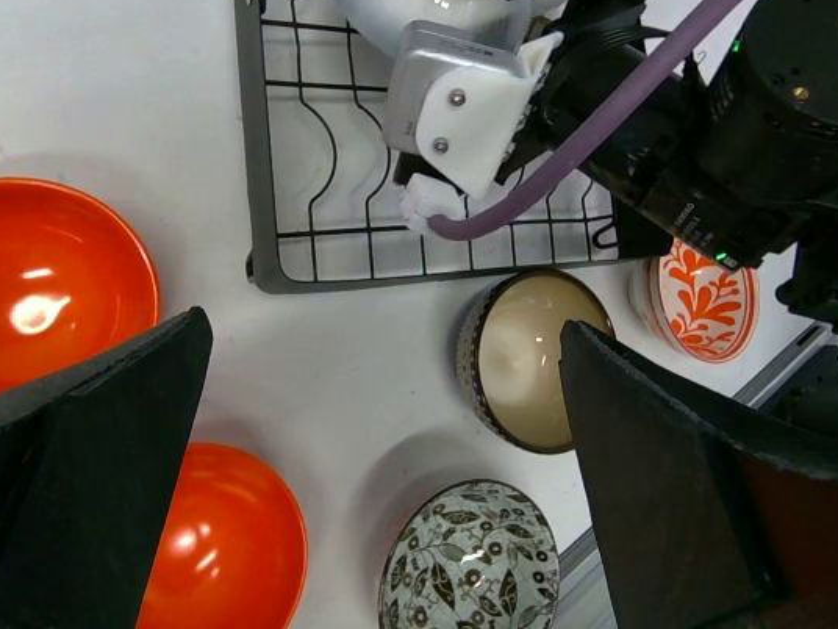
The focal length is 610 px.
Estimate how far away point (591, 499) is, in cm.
12.3
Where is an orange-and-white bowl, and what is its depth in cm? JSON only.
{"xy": [702, 307], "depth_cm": 49.8}
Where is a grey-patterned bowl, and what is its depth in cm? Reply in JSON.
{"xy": [474, 562], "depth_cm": 38.4}
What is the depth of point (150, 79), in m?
0.344
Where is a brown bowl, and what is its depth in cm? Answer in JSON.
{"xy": [508, 338], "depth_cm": 42.0}
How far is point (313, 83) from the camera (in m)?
0.372
